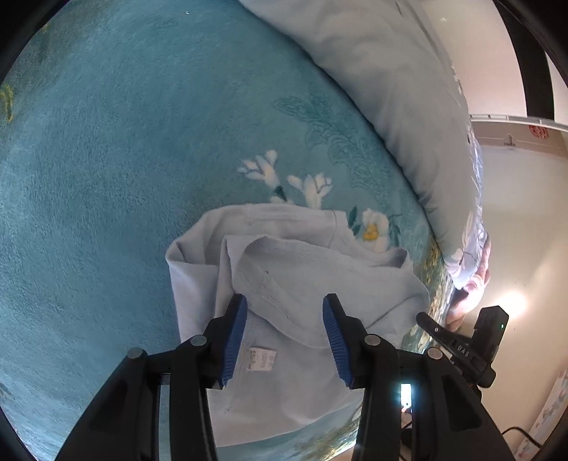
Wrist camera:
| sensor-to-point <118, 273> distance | 4.3 inches |
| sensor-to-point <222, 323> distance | 3.5 inches |
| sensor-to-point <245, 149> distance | 5.8 inches |
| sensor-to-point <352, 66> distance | 5.5 inches |
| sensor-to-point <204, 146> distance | 5.1 inches |
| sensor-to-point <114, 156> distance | 3.8 inches |
